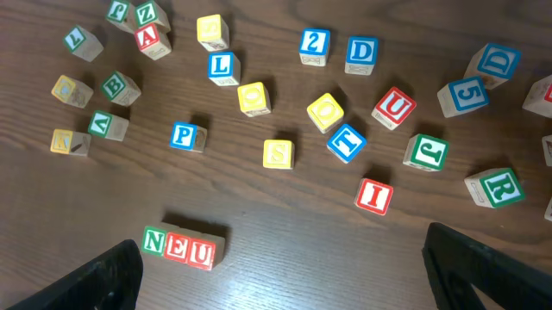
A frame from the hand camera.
which direction does the wooden cube near (x=73, y=93) need to be dragged to reach the yellow-topped cube near (x=324, y=111), right or left? Answer: Right.
Is the yellow-topped cube near (x=324, y=111) narrow enough for gripper fingers that max out at 7 centimetres? Yes or no? Answer: Yes.
For the yellow-topped cube near (x=324, y=111) to reach the block near (x=493, y=64), which vertical direction in the image does it need to move? Answer: Up.
Would the block near (x=493, y=64) need to be nudged right or left to be horizontally centred in the image? Answer: Left.
